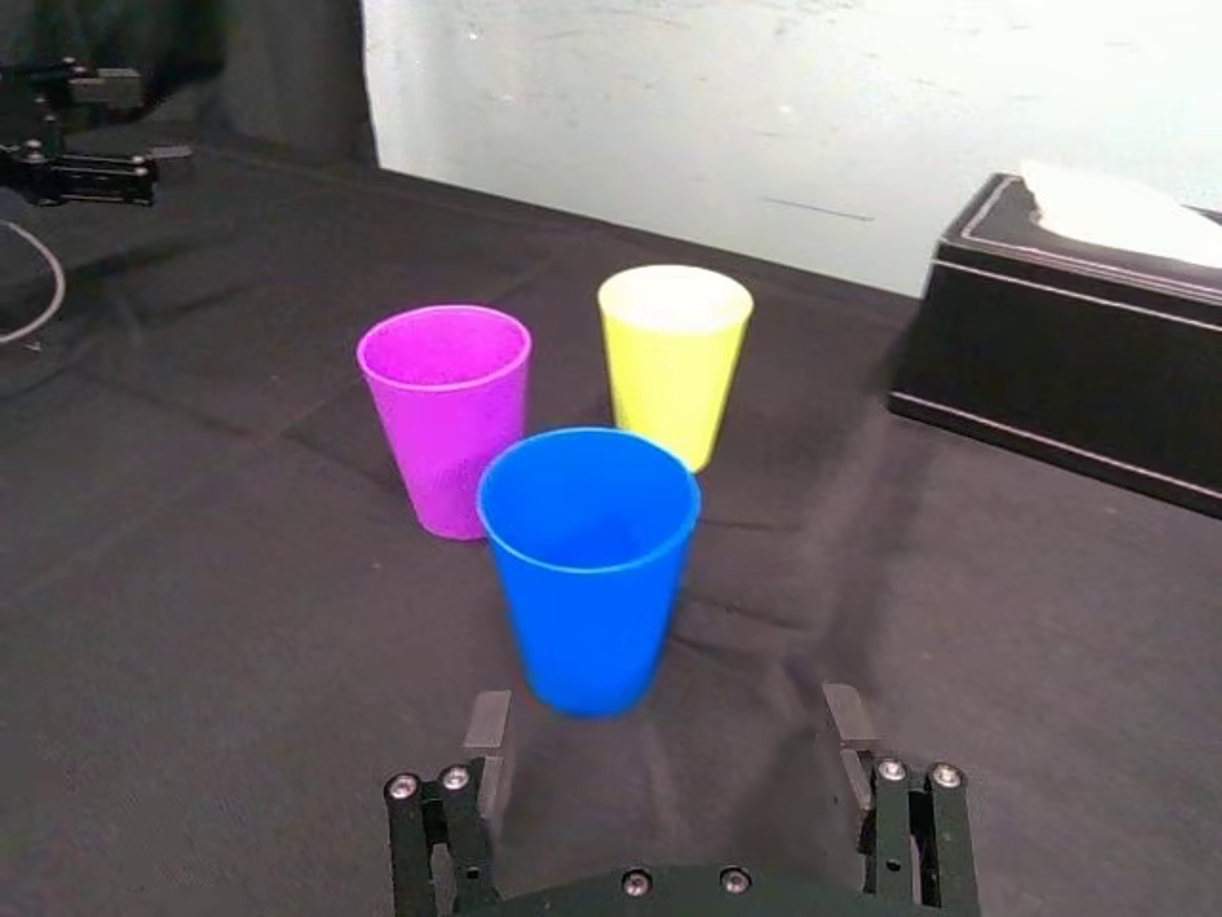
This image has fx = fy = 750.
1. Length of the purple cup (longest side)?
Roughly 95 mm.
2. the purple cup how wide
Roughly 54 mm.
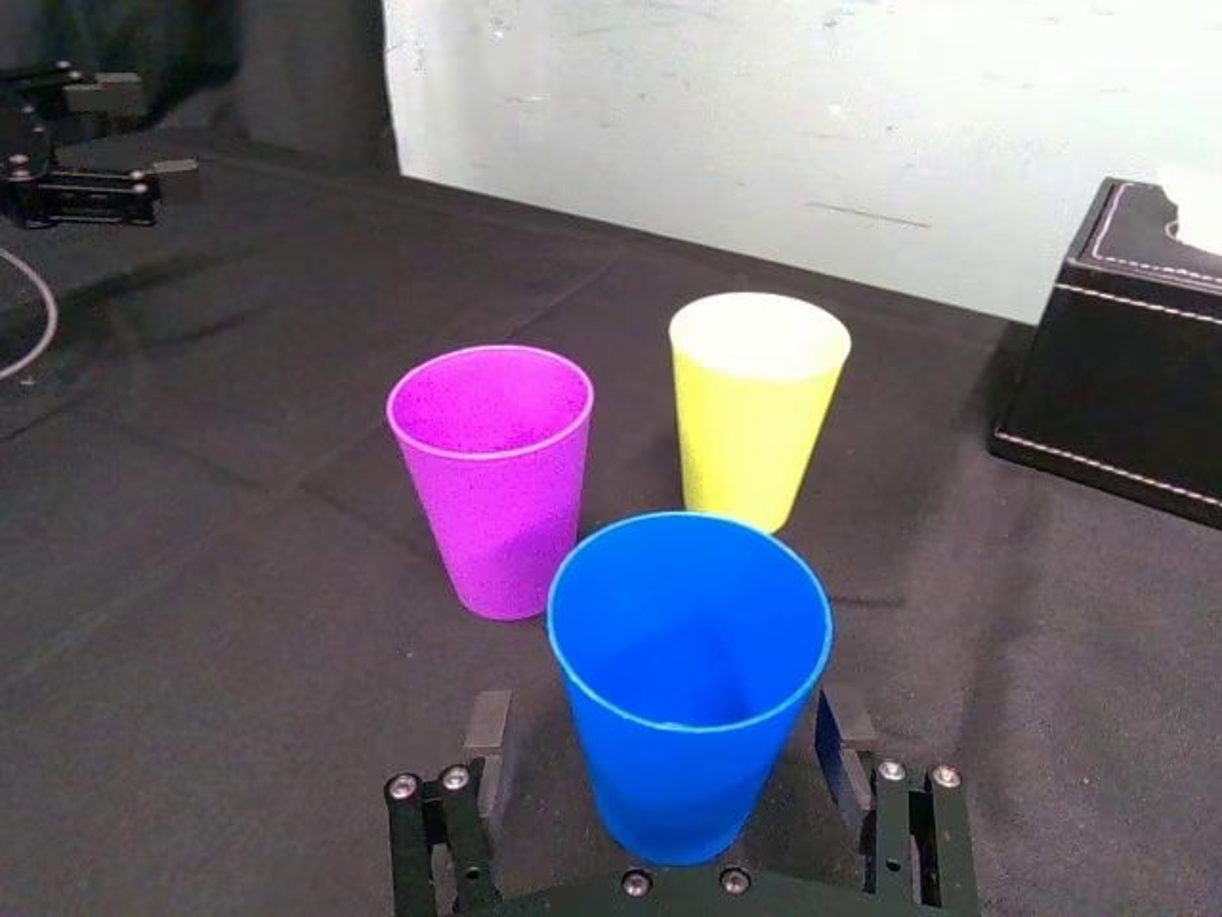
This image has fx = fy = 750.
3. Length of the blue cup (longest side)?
Roughly 85 mm.
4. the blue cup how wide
Roughly 60 mm.
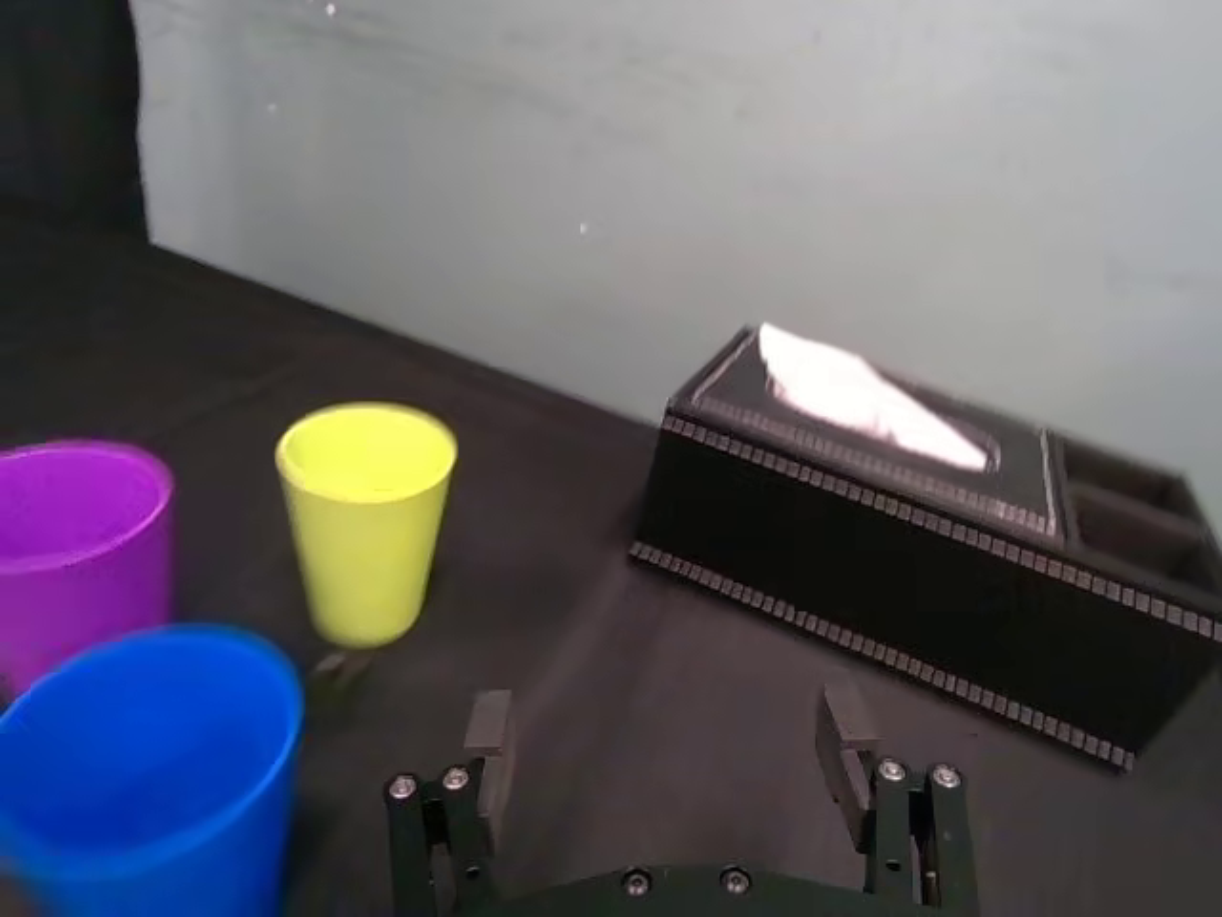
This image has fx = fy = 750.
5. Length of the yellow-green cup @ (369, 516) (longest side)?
Roughly 96 mm.
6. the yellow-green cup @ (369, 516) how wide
Roughly 57 mm.
